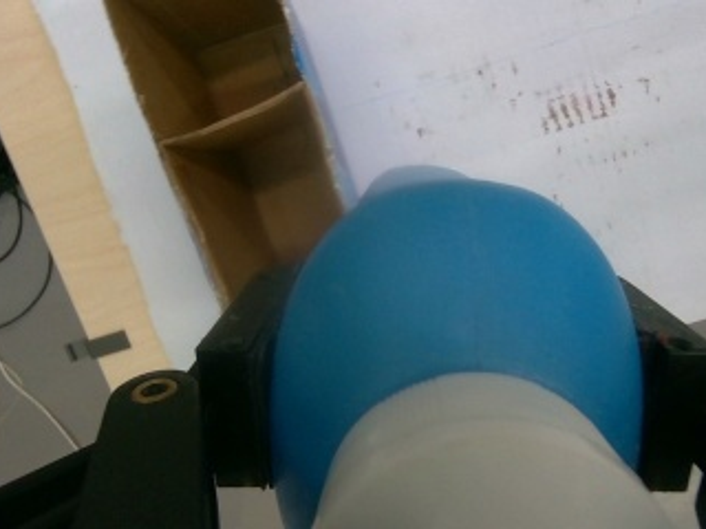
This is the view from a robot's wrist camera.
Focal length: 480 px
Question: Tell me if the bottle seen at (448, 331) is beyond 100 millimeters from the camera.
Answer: no

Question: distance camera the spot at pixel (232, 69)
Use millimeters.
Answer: Estimated at 447 millimeters.

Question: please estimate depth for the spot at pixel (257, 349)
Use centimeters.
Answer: Its depth is about 7.9 centimeters.

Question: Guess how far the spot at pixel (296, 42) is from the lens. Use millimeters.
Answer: The depth is 296 millimeters.

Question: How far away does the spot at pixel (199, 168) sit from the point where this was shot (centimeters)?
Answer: Approximately 35.2 centimeters.

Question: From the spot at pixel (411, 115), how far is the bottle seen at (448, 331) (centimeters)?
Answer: About 41.1 centimeters apart.

